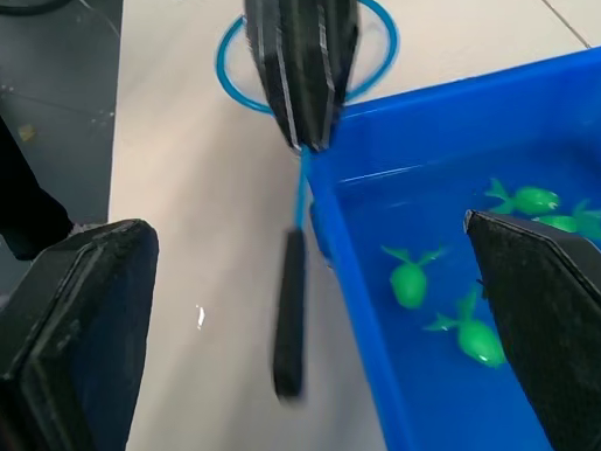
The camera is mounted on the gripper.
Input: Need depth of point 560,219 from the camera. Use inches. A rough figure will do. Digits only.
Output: 10
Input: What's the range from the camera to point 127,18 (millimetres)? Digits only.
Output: 468
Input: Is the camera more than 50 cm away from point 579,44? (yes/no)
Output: No
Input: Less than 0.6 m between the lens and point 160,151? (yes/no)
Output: Yes
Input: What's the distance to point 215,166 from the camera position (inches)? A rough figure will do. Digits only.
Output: 14
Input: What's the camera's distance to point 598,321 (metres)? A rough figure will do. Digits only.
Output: 0.06
